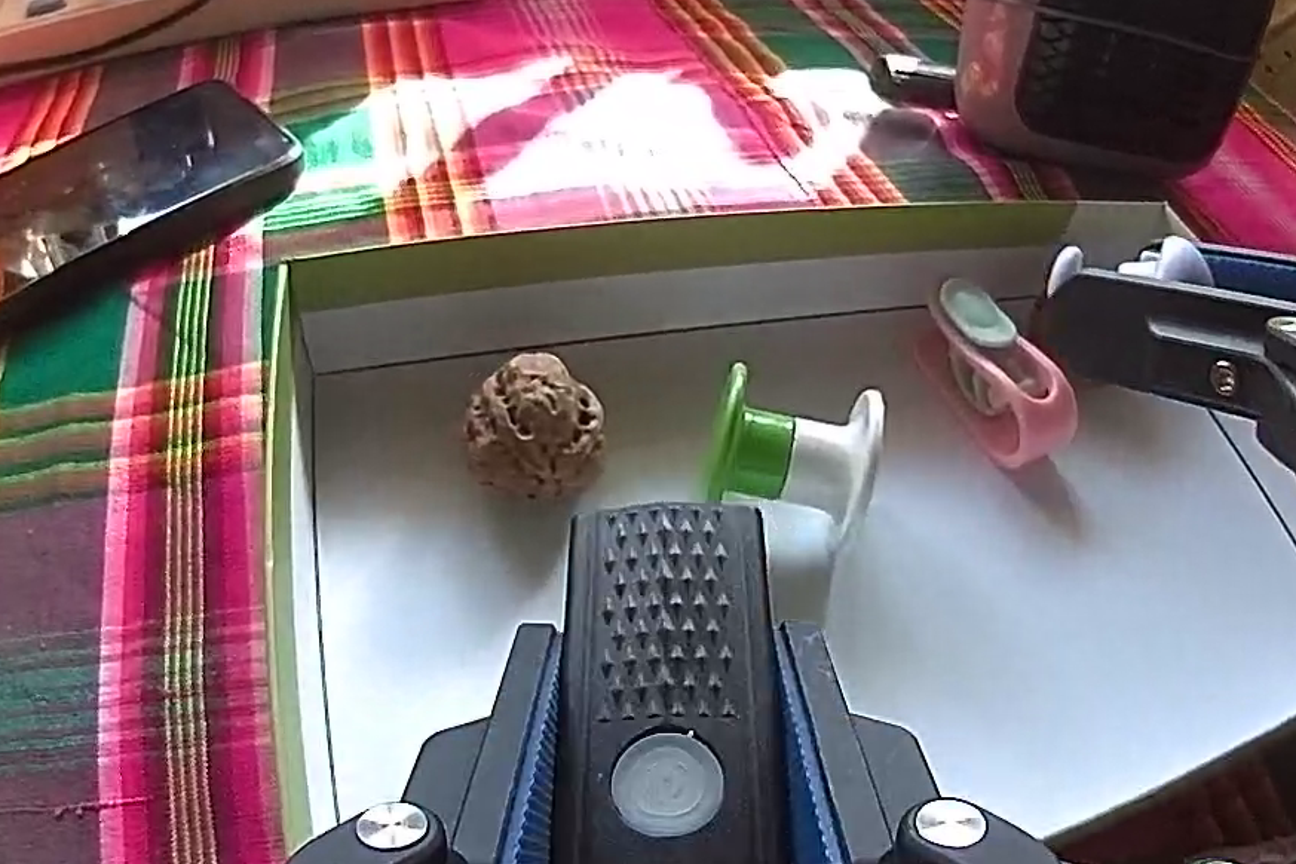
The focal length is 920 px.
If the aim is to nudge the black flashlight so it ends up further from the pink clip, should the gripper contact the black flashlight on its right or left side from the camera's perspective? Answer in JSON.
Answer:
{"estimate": "right"}
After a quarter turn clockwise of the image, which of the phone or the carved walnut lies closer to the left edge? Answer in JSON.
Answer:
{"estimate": "the carved walnut"}
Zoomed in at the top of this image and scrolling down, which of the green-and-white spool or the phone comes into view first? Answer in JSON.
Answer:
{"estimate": "the phone"}
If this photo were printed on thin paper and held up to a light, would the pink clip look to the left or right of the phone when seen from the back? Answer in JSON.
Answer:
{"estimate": "left"}
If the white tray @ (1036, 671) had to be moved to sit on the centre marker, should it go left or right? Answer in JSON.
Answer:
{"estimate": "left"}
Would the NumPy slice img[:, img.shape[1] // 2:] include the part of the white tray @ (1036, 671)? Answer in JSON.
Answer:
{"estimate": "yes"}
